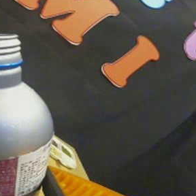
- How far off is pixel (19, 32) from whoever took this picture?
- 31.8 inches.
- Report the point-to-point distance between pixel (9, 126) and pixel (134, 91).
- 37.1 inches.
- From the camera's point of view, is pixel (116, 5) more than 20 inches away?
- Yes.
- how far away is pixel (15, 165) from the camera in this shot
- 4.1 inches.
- How far away does pixel (23, 112) sit from the point where this was shot?
- 4.1 inches.
- Of pixel (134, 91) and pixel (31, 131), which one is farther from the camera?
- Pixel (134, 91).
- Given 2 inches, is pixel (9, 126) nearer the camera than that?
- No.
